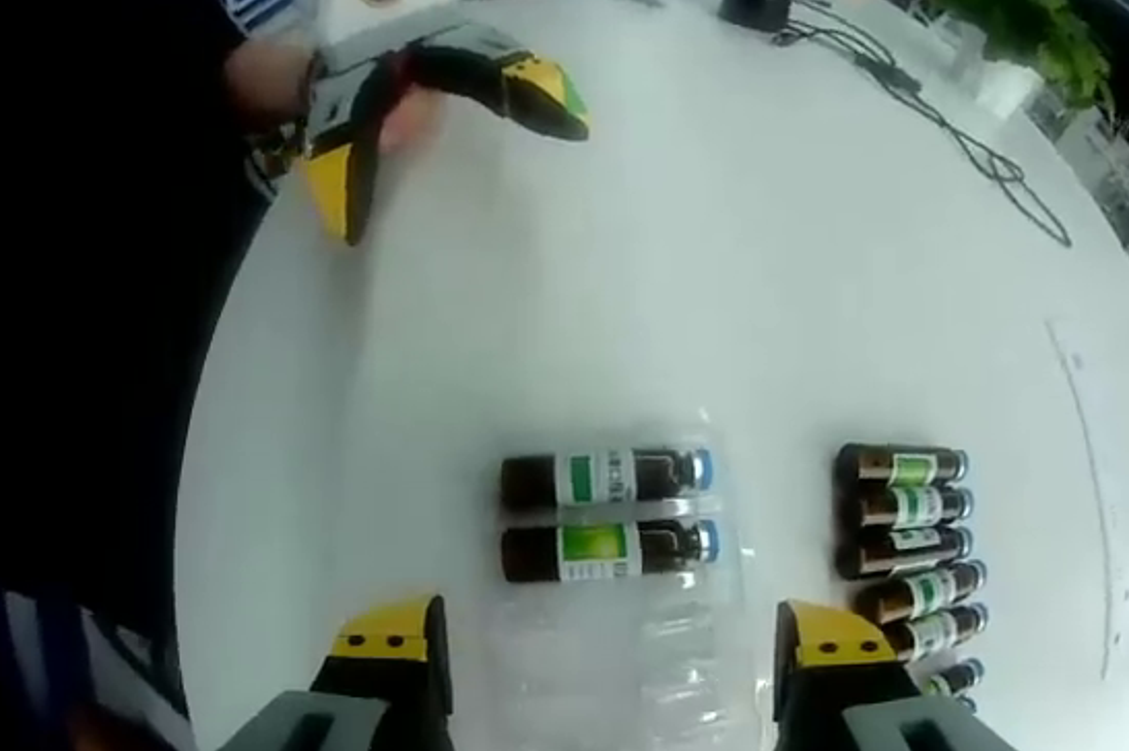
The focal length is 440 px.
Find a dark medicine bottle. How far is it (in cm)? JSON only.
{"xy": [603, 475], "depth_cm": 13.9}
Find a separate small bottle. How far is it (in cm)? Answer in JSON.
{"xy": [562, 553], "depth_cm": 13.0}
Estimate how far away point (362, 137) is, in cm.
12.3
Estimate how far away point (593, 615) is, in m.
0.14
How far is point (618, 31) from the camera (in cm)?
32.3
